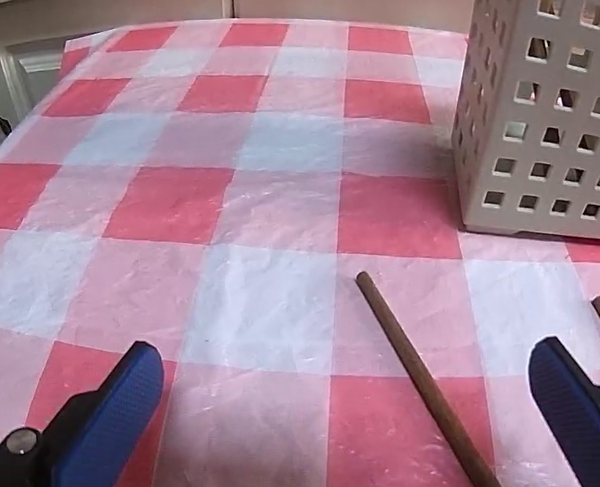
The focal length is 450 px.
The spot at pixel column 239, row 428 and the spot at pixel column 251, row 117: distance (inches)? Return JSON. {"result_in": 7.6}
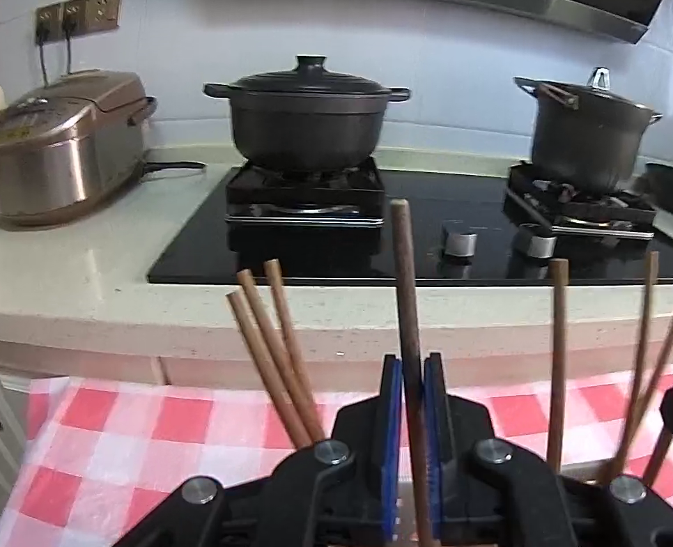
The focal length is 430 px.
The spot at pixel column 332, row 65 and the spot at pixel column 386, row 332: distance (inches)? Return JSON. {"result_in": 25.6}
